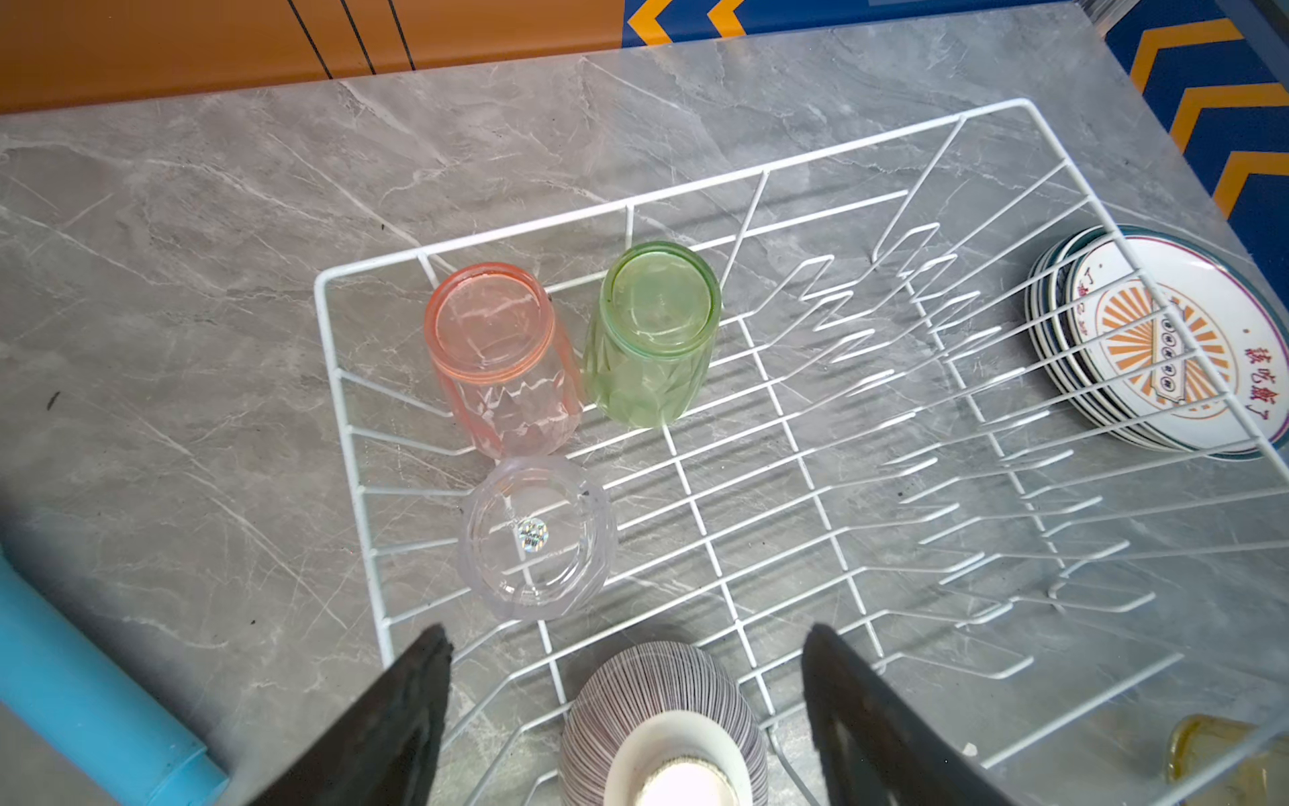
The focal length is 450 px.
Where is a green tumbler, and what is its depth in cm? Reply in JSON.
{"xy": [655, 323], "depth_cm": 22.7}
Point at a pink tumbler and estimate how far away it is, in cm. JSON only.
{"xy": [494, 331], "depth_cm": 21.9}
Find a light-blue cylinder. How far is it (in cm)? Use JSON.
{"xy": [101, 731], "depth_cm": 22.7}
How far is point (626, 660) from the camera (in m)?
0.25
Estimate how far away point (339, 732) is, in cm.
6.6
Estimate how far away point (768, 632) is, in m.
0.30
